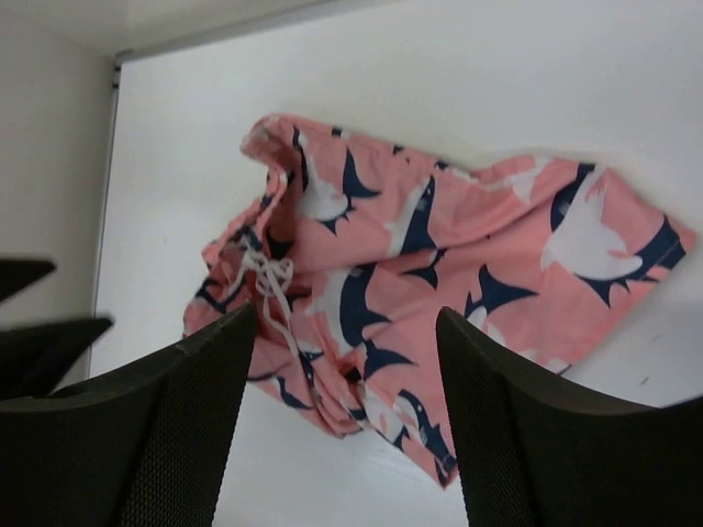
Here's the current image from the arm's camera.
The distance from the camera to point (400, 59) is 17.8 in.
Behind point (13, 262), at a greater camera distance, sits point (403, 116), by 5.0 in.
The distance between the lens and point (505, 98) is 15.7 in.
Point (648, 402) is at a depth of 13.2 in.
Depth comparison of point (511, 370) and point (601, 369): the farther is point (601, 369).
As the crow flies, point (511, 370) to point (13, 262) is 14.7 in.
